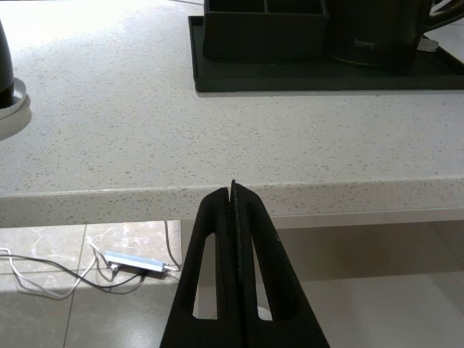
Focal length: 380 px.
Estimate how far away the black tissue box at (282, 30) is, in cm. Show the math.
Actual size ≈ 15.7 cm
Edge pixels: (205, 30), (325, 30)
Size in the image = 325 - 205 = 120 px
Depth = focal length × actual size / size in the image = 380 × 15.7 / 120 = 49.7 cm
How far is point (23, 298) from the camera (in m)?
1.19
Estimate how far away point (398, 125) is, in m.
0.40
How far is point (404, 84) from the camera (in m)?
0.45
